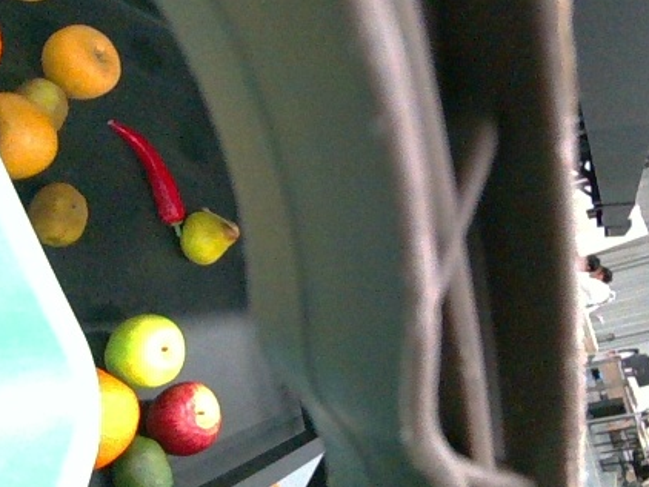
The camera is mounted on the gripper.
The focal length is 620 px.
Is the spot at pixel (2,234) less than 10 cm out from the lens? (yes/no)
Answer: No.
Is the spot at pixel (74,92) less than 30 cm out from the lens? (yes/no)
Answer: No.
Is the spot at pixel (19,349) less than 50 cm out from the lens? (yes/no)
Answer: Yes.
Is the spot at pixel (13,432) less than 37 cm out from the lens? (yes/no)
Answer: Yes.
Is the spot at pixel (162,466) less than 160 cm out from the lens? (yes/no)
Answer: Yes.
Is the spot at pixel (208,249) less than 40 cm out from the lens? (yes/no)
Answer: No.
